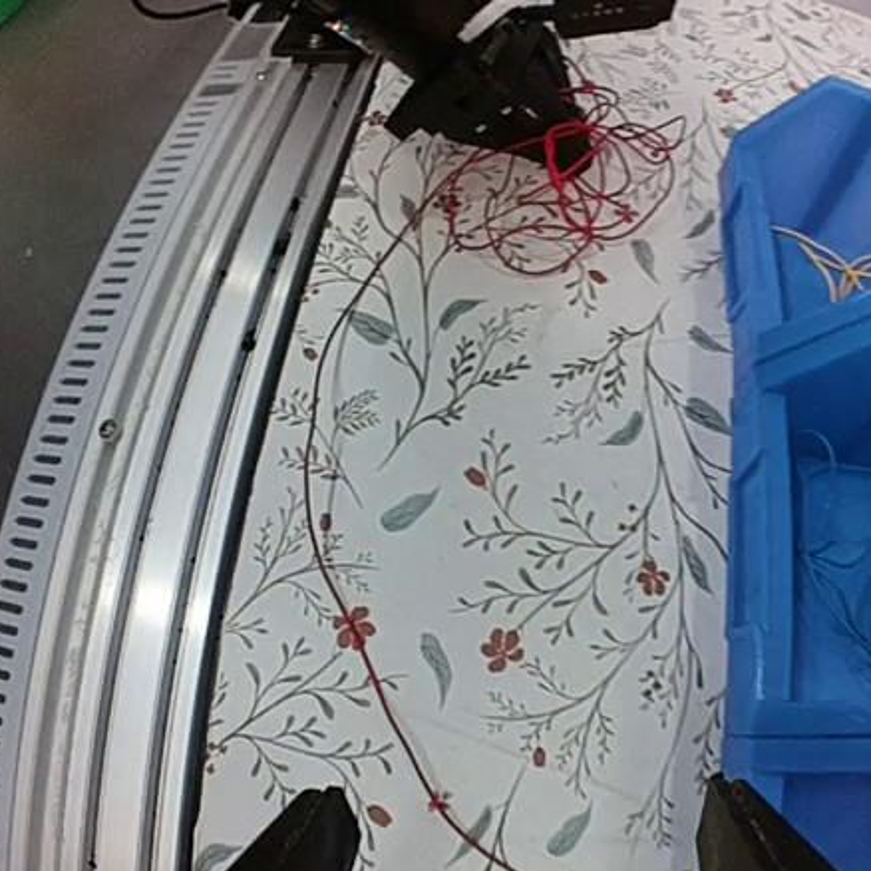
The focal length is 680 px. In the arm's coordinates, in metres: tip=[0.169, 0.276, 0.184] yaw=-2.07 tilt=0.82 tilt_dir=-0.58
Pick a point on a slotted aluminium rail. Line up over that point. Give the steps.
Slotted aluminium rail: at (134, 498)
Where the gripper would land: (482, 762)
Error right in the picture: about -0.165 m
Error up in the picture: about 0.112 m
Picture right, in the arm's axes = (cos(yaw), sin(yaw)) = (cos(-2.07), sin(-2.07)) = (-0.479, -0.878)
Picture up, in the arm's axes = (-sin(yaw), cos(yaw)) = (0.878, -0.479)
Move = error right * picture right + error up * picture up = -0.165 * (-0.479, -0.878) + 0.112 * (0.878, -0.479) = (0.177, 0.091) m
Goal = tip + move = (0.169, 0.276) + (0.177, 0.091) = (0.346, 0.367) m
Length of the move = sqrt(0.177^2 + 0.091^2) = 0.199 m
Lined up before the move (within 0.02 m)? 0.199 >= 0.02, so no
